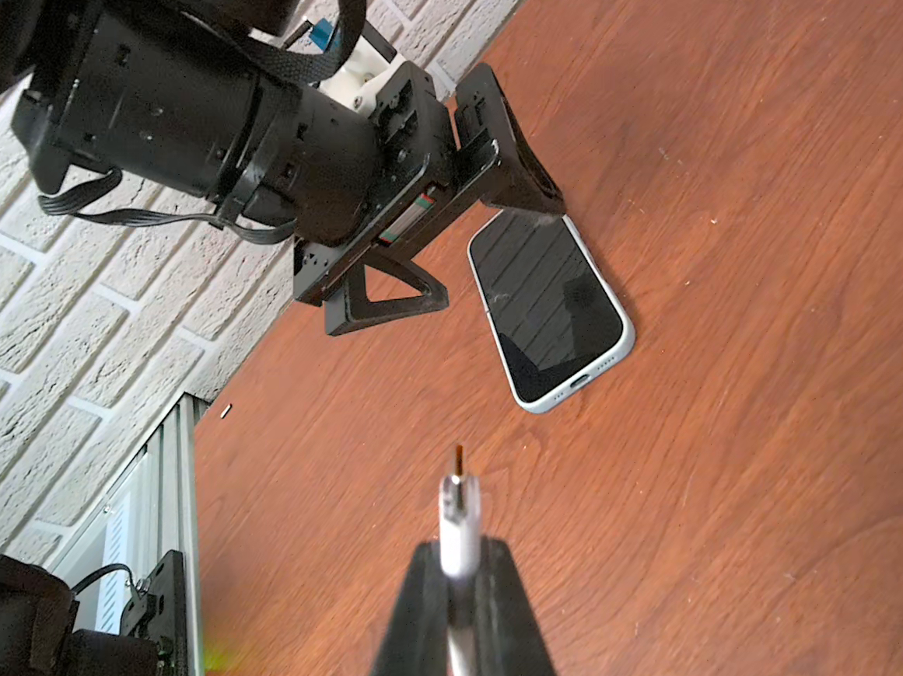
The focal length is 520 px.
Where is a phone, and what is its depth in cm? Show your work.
Position in the image: (561, 324)
Endpoints: (492, 330), (595, 269)
Size in the image = sqrt((595 - 492)^2 + (330 - 269)^2) = 120 px
Real size: about 7.4 cm
Depth = focal length * real size / size in the image = 520 * 7.4 / 120 = 32.1 cm
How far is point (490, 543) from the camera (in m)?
0.090
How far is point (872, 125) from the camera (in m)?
0.248
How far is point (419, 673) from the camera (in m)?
0.065
